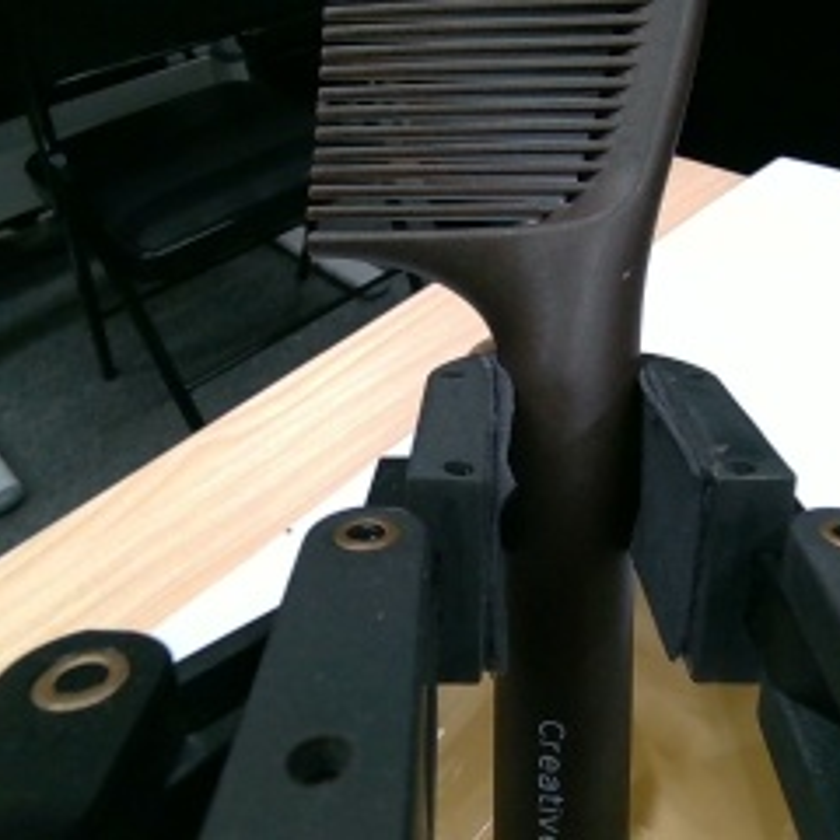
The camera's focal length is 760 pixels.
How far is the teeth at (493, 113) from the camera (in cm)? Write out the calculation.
Actual size ≈ 3.9 cm
Endpoints: (320, 113), (614, 113)
Apparent size = 614 - 320 = 294 px
Distance from the camera = focal length · actual size / apparent size = 760 · 3.9 / 294 = 10.1 cm
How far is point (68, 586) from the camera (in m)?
0.30
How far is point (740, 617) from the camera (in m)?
0.08
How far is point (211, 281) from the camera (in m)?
1.58
